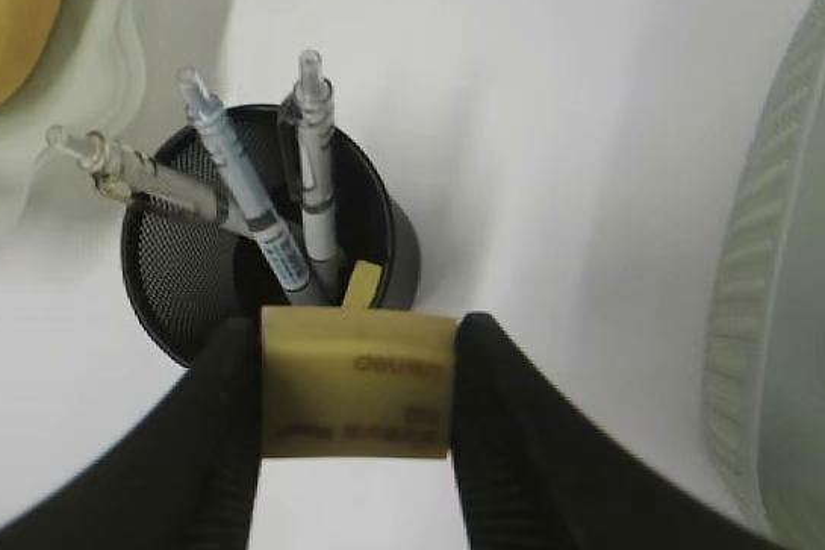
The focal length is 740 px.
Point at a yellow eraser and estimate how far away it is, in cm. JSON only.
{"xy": [356, 379], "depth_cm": 11.0}
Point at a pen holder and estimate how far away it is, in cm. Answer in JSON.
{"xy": [194, 276], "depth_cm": 25.7}
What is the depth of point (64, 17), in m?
0.334
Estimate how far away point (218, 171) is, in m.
0.237
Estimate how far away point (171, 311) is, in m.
0.228
